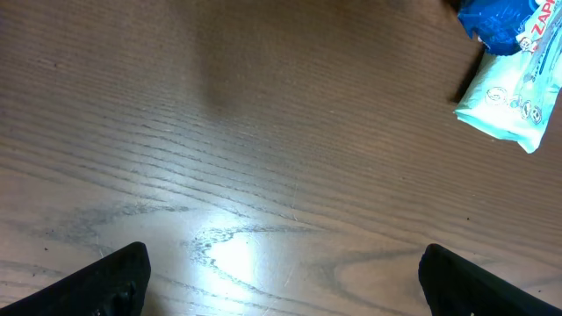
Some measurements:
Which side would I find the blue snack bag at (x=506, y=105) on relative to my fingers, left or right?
Right

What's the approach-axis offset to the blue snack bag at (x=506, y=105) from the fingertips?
Approximately 13.4 centimetres

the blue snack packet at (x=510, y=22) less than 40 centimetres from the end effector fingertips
Yes

